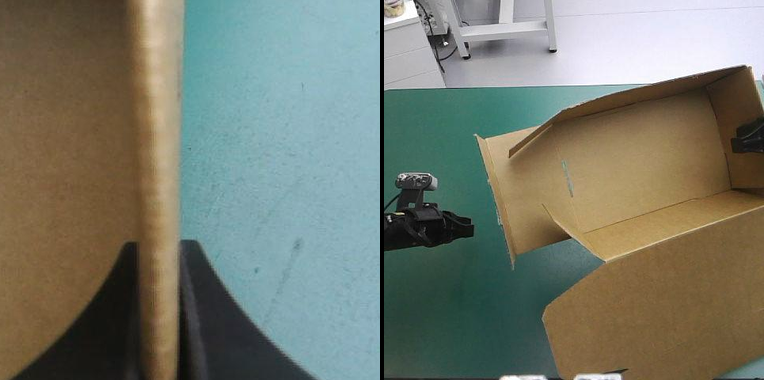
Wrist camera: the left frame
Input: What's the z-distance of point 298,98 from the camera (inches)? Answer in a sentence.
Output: Point 298,98 has a depth from the camera of 18.4 in.
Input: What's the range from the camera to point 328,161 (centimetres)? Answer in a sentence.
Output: The depth of point 328,161 is 44.7 cm.
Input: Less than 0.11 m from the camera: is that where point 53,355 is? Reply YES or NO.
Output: YES
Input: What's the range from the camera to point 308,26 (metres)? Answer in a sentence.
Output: Point 308,26 is at a depth of 0.491 m.
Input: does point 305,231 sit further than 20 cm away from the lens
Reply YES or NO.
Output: YES
